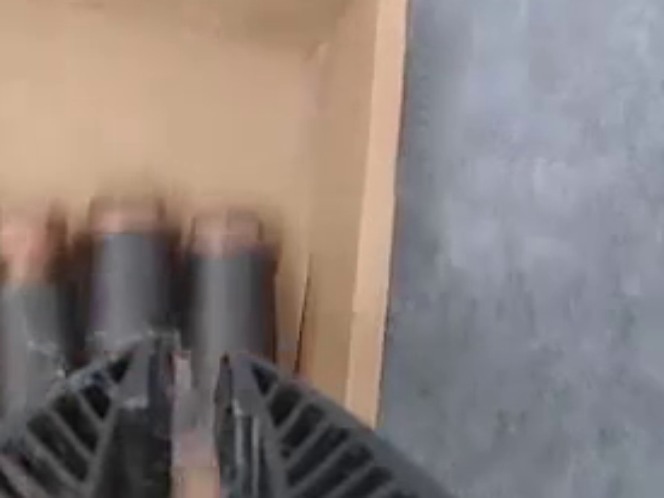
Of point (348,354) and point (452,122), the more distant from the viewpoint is point (452,122).
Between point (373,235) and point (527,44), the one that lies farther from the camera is point (527,44).
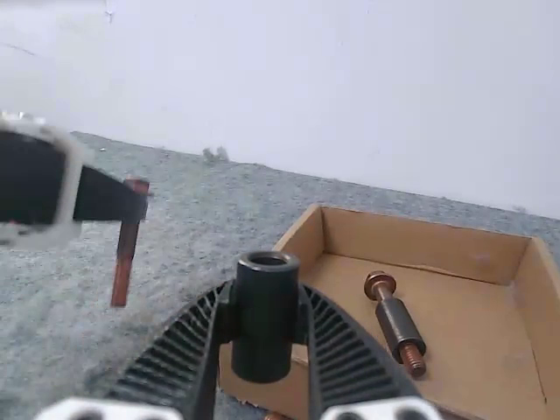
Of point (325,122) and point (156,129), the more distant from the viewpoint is point (156,129).
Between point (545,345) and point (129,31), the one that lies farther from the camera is point (129,31).
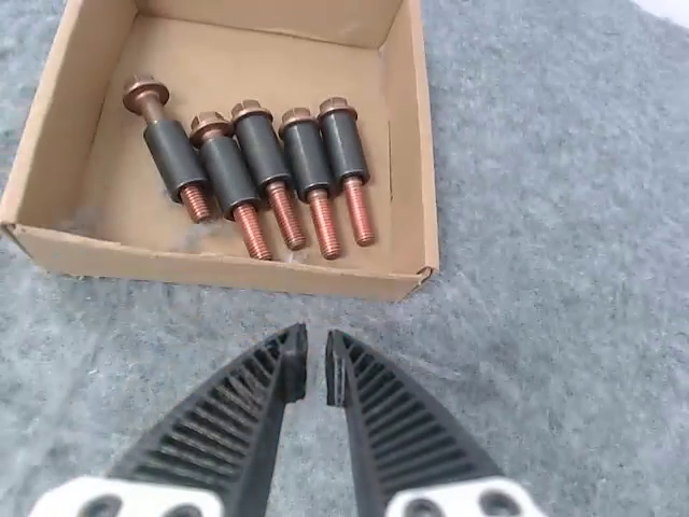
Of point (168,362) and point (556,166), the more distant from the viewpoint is point (556,166).
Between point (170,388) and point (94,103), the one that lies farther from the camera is point (94,103).
